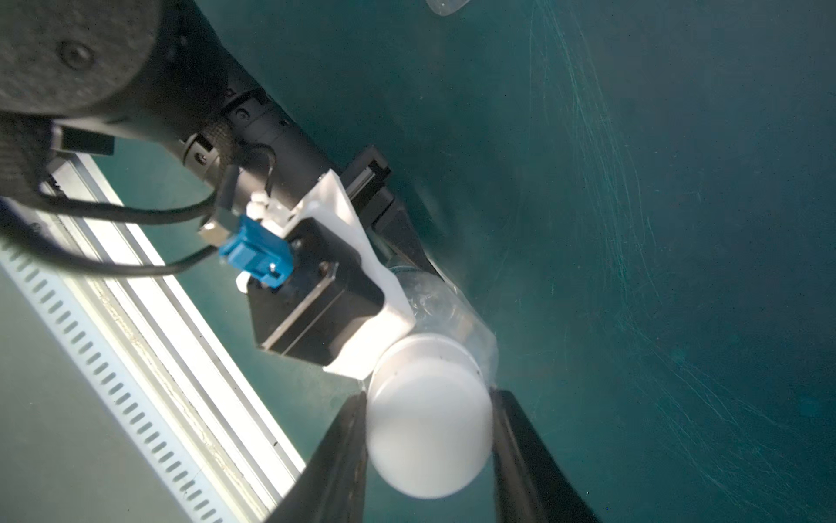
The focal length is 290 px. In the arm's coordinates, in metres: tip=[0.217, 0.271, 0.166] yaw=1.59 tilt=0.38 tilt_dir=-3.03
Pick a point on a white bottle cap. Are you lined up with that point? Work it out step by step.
White bottle cap: pixel (430, 435)
Where the gripper would land: (420, 412)
Error right in the image ≈ 0.003 m
Error up in the image ≈ 0.000 m
Image right, in the arm's axes = (cos(yaw), sin(yaw)) = (cos(1.59), sin(1.59)) = (-0.019, 1.000)
Image up, in the arm's axes = (-sin(yaw), cos(yaw)) = (-1.000, -0.019)
Move = error right × image right + error up × image up = 0.003 × (-0.019, 1.000) + 0.000 × (-1.000, -0.019) = (0.000, 0.003) m
New position = tip + move = (0.217, 0.271) + (0.000, 0.003) = (0.217, 0.274) m
Length of the move = √(0.000² + 0.003²) = 0.003 m
Lined up (within 0.02 m)? 0.003 < 0.02, so yes
